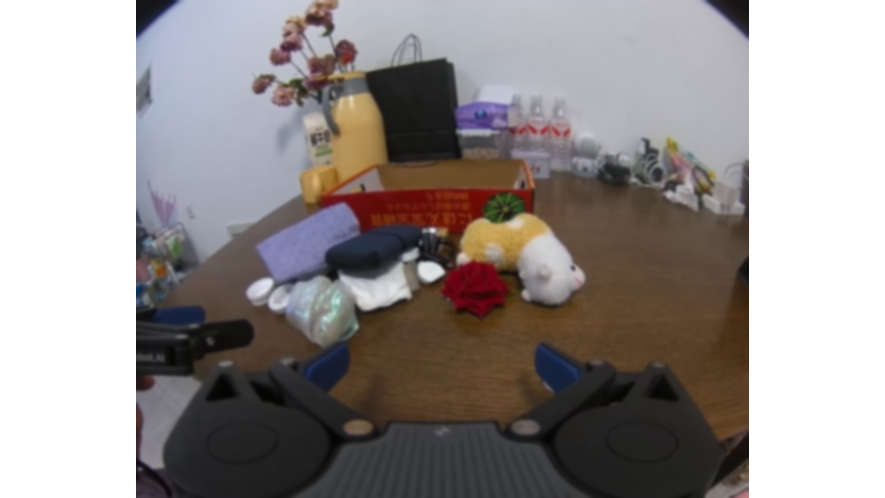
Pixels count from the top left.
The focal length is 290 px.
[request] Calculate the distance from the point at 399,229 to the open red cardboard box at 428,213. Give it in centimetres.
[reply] 6.5
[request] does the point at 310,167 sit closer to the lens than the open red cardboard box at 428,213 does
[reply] No
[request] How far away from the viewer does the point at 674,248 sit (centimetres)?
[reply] 34.2
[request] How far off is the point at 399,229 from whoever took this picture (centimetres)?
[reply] 35.7
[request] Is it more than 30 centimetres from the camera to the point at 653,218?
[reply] Yes
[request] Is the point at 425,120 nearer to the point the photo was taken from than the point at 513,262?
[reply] No
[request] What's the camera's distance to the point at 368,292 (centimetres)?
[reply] 27.9
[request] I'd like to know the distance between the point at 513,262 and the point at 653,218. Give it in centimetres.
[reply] 38.0
